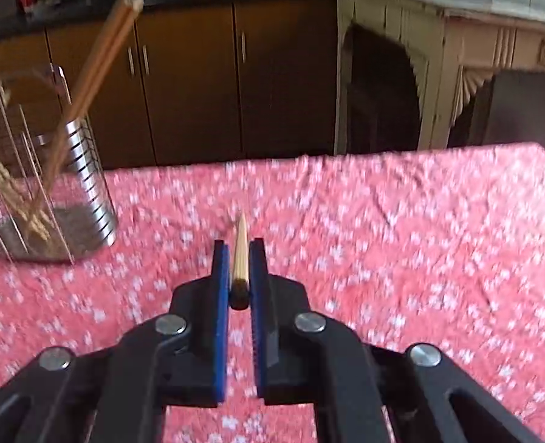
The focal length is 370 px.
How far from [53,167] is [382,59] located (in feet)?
4.253

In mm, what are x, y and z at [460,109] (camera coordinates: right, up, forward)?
(404, 219, 695)

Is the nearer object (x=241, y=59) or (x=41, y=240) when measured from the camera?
(x=41, y=240)

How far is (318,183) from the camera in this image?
0.424m

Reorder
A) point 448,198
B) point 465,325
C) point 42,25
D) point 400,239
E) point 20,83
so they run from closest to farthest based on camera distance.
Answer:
point 465,325 < point 400,239 < point 448,198 < point 42,25 < point 20,83

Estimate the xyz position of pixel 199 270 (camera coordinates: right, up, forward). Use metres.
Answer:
(-0.062, -0.043, 0.318)

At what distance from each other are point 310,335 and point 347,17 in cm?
127.0

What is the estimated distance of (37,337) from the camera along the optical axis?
0.246 m

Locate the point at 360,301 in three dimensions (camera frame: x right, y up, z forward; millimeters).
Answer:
(71, -65, 292)

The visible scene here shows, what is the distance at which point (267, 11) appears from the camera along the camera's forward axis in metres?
1.212

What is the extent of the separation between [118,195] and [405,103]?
0.945 metres

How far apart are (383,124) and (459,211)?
763mm

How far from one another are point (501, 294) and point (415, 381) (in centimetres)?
27.9

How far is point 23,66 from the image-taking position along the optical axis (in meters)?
1.162

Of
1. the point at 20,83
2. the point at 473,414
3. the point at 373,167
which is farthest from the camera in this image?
the point at 20,83

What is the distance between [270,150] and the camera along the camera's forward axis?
1.592 m

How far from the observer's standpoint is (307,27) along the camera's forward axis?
1268 mm

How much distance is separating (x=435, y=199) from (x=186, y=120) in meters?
1.233

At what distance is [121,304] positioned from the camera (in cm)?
28.3

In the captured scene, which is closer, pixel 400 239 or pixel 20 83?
pixel 400 239

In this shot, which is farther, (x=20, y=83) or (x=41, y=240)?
(x=20, y=83)

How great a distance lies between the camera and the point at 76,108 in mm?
243

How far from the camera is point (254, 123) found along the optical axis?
1.497m
